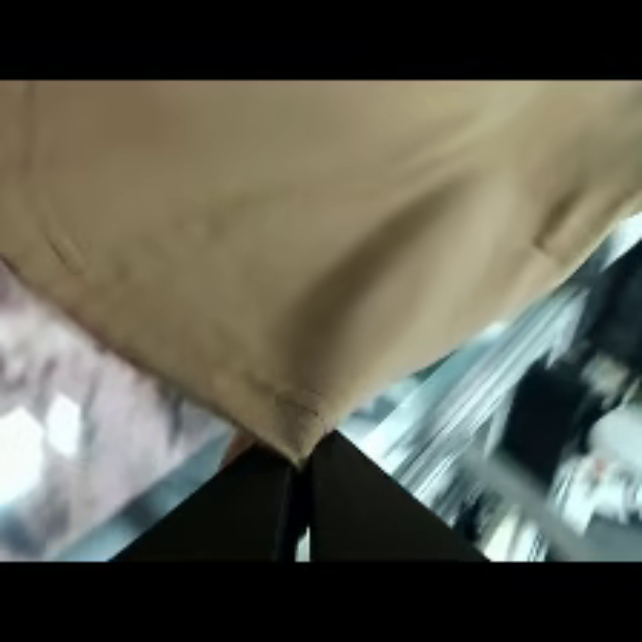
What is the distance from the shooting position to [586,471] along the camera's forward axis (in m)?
0.755

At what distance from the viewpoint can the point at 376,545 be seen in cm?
12.3

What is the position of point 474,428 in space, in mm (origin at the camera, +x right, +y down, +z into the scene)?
(172, 95, 678)

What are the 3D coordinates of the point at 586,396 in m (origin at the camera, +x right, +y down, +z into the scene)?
(0.300, 0.068, 0.719)

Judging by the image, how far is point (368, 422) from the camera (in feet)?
1.512

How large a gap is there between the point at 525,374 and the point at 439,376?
0.260m

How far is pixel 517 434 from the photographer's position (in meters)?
0.739

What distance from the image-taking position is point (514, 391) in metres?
0.742

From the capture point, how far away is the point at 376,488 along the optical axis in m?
0.135

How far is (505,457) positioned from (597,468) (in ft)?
0.317

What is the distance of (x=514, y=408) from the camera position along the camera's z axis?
0.739 metres

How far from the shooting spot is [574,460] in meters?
0.733

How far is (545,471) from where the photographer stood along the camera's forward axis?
0.728 metres

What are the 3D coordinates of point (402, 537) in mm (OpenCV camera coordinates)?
(18, 36, 120)

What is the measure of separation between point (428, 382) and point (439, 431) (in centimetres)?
9.1
